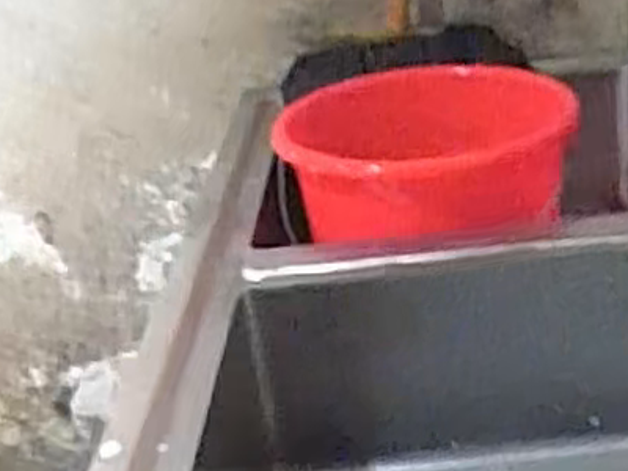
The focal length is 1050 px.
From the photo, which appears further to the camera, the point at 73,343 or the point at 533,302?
the point at 73,343

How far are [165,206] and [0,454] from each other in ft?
1.91

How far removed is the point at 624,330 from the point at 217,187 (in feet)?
2.66

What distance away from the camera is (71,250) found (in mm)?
1798

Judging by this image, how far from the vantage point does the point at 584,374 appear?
3.357 feet

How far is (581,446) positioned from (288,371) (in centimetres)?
29.6

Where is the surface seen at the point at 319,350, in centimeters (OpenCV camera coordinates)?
(0.6, 11.3, 103.9)

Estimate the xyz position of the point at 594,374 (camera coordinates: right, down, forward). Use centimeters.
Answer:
(27.8, 13.8, 102.6)

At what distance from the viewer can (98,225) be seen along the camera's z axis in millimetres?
1788

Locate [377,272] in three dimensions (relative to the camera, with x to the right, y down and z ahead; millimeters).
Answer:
(62, 36, 1010)

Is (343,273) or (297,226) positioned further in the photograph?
(297,226)

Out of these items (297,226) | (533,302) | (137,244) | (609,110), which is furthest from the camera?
(137,244)

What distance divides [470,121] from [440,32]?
1.194 ft

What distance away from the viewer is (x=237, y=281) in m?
1.02

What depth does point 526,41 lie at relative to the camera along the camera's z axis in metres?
1.67

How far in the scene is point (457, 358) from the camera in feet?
3.39

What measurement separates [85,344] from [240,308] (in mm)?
897

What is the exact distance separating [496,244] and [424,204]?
0.315ft

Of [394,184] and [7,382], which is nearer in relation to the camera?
[394,184]

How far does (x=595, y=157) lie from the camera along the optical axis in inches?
62.47

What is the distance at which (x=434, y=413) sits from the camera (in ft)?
3.48

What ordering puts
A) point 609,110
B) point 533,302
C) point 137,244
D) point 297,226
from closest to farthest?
point 533,302
point 297,226
point 609,110
point 137,244

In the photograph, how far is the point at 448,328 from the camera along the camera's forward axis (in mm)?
1020
